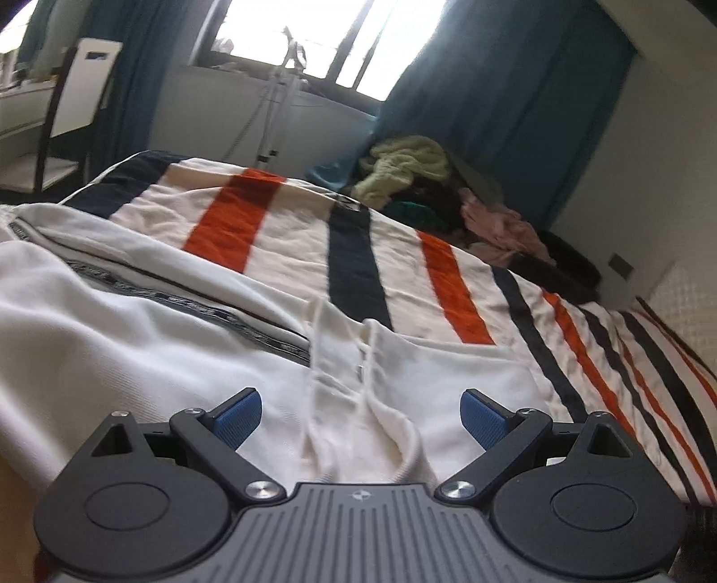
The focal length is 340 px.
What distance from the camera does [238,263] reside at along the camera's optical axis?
39.4 cm

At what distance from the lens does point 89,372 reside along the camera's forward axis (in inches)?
5.25

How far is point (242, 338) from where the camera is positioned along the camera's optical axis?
268 millimetres

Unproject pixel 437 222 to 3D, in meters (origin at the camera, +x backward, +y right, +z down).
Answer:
(-1.389, 0.322, -0.390)

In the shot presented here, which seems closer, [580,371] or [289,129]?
[580,371]

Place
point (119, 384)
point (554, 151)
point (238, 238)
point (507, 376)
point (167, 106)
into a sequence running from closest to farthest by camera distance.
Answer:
point (119, 384), point (507, 376), point (238, 238), point (167, 106), point (554, 151)

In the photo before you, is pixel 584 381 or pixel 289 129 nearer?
pixel 584 381

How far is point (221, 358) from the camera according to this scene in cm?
23.9

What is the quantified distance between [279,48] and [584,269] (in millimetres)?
2142

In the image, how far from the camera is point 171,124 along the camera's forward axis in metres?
1.362

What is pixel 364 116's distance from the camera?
4.998 feet

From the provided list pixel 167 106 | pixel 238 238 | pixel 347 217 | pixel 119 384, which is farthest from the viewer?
pixel 167 106

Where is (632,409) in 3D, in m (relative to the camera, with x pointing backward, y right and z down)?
(-0.587, 0.651, 0.235)

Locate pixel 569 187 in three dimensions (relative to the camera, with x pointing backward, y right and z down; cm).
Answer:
(-185.7, 141.3, -86.0)

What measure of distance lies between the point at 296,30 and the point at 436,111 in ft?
3.008

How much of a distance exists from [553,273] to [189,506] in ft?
5.243

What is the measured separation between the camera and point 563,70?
1361mm

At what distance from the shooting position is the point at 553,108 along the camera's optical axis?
152.7cm

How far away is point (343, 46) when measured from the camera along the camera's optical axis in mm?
1390

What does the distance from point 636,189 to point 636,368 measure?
1.292 metres

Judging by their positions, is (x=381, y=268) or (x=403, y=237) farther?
(x=403, y=237)

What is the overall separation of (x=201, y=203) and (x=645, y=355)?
4.573ft

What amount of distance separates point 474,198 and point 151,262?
57.69 inches
